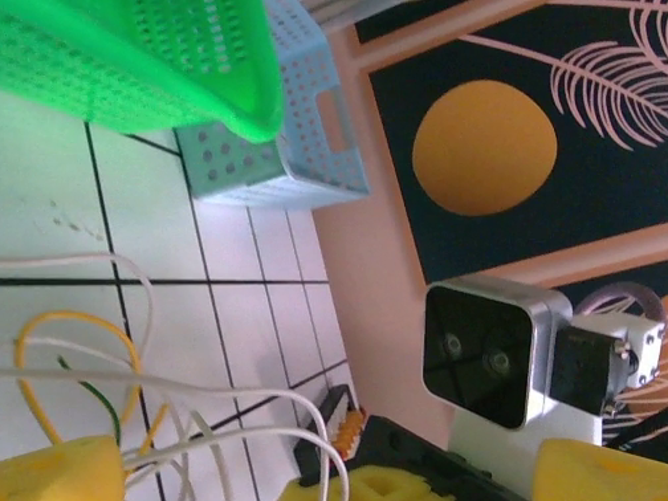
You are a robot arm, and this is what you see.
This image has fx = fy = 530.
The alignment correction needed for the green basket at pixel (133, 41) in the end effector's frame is 0.07 m to the left and 0.06 m up.
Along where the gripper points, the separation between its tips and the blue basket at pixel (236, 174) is 0.31 m.
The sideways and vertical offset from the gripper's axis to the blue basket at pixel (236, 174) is 0.06 m to the left and 0.03 m down.
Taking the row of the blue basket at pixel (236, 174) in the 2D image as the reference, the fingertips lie below it.
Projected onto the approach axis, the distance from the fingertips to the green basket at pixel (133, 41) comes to 0.13 m.
